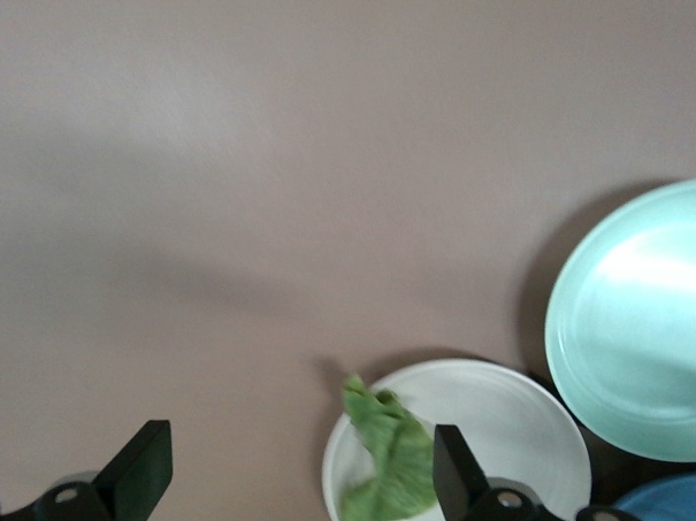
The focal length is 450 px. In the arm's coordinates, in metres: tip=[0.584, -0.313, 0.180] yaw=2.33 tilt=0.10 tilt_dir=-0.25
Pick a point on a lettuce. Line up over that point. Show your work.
Lettuce: at (391, 468)
Where the gripper would land: (338, 323)
Offset right in the image: about 0.040 m
Offset up in the image: about -0.113 m
Image right, in the arm's axes = (cos(yaw), sin(yaw)) = (cos(2.33), sin(2.33)) = (-0.688, 0.725)
Image up, in the arm's axes = (-sin(yaw), cos(yaw)) = (-0.725, -0.688)
Move = offset right * image right + offset up * image up = 0.040 * (-0.688, 0.725) + (-0.113) * (-0.725, -0.688) = (0.054, 0.107) m
Goal = tip + move = (0.584, -0.313) + (0.054, 0.107) = (0.638, -0.206) m
Length of the move = sqrt(0.054^2 + 0.107^2) = 0.120 m
Lined up to begin with (within 0.02 m)? 0.120 >= 0.02, so no
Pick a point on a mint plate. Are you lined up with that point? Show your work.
Mint plate: at (627, 320)
Where the gripper would land: (338, 323)
Offset right in the image: about 0.211 m
Offset up in the image: about 0.006 m
Image right, in the arm's axes = (cos(yaw), sin(yaw)) = (cos(2.33), sin(2.33)) = (-0.688, 0.725)
Image up, in the arm's axes = (-sin(yaw), cos(yaw)) = (-0.725, -0.688)
Move = offset right * image right + offset up * image up = 0.211 * (-0.688, 0.725) + 0.006 * (-0.725, -0.688) = (-0.150, 0.149) m
Goal = tip + move = (0.584, -0.313) + (-0.150, 0.149) = (0.434, -0.164) m
Length of the move = sqrt((-0.150)^2 + 0.149^2) = 0.211 m
Lined up (within 0.02 m)? 0.211 >= 0.02, so no
